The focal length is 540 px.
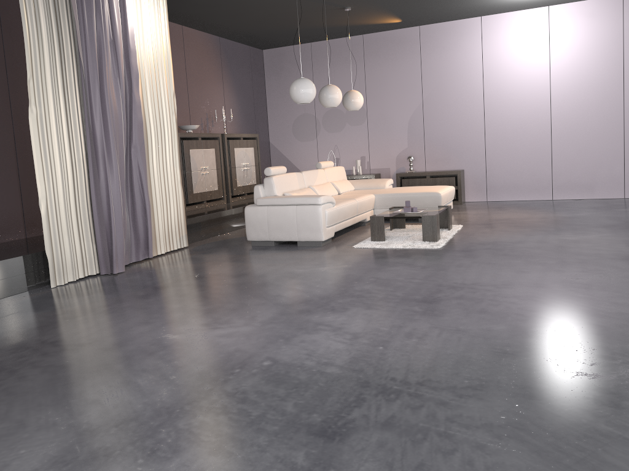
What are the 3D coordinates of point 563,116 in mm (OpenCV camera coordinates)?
(3866, -1437, 8445)

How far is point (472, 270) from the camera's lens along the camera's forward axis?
421 centimetres

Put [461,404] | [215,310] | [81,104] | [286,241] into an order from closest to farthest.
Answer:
[461,404], [215,310], [81,104], [286,241]

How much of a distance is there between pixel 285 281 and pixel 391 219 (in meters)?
2.52

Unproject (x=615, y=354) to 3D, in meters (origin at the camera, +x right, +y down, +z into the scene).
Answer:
(1.35, 0.65, 2.44)

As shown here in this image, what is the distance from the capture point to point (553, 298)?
3339 millimetres

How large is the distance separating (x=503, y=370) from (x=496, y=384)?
0.15 metres

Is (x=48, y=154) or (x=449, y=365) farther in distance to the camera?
(x=48, y=154)

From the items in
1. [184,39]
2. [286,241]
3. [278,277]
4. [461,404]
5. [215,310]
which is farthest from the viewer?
[184,39]

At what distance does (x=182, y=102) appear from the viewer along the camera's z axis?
806cm

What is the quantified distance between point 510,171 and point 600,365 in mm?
6928

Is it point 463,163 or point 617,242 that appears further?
point 463,163

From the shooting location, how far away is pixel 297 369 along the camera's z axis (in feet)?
8.19

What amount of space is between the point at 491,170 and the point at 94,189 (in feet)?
21.0

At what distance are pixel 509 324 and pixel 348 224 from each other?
3.54 metres

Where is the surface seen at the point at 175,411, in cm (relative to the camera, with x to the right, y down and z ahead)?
(-55, 81, 215)

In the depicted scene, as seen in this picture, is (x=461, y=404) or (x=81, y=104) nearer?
(x=461, y=404)

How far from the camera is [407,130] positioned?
944 cm

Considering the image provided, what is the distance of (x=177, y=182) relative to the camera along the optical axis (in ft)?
20.1

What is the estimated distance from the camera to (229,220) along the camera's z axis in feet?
24.1

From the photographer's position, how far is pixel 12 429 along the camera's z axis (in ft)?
6.86

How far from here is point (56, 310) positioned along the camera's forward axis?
3837 millimetres

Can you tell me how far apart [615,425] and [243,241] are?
4971 millimetres
